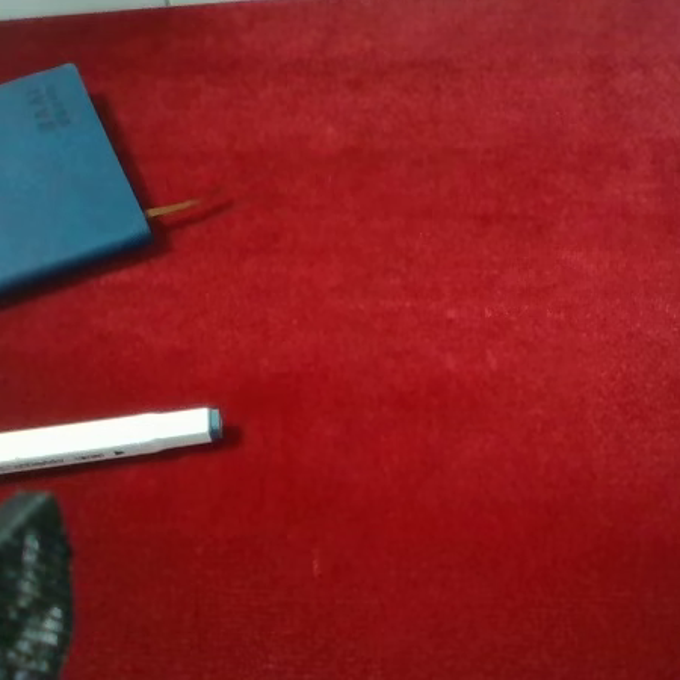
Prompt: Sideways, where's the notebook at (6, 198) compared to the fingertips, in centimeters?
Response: Left by 20.8 cm

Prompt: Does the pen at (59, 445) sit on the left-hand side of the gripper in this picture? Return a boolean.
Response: True

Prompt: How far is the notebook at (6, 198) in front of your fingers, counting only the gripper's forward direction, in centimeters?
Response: 39.2 cm

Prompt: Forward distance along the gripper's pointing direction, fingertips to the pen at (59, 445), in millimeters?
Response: 255 mm

